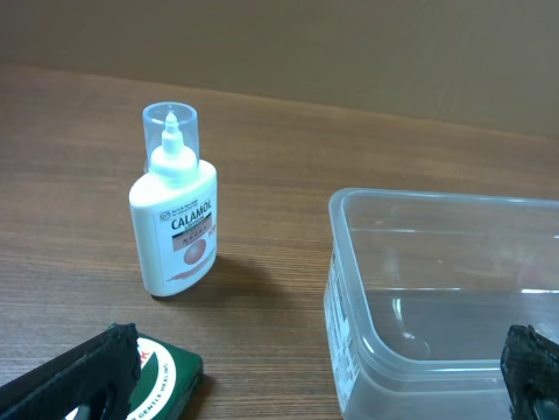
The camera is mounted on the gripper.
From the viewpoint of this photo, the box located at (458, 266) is thirty centimetres away.
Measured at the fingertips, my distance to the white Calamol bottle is seventeen centimetres.
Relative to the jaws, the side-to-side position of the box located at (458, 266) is eleven centimetres to the right.
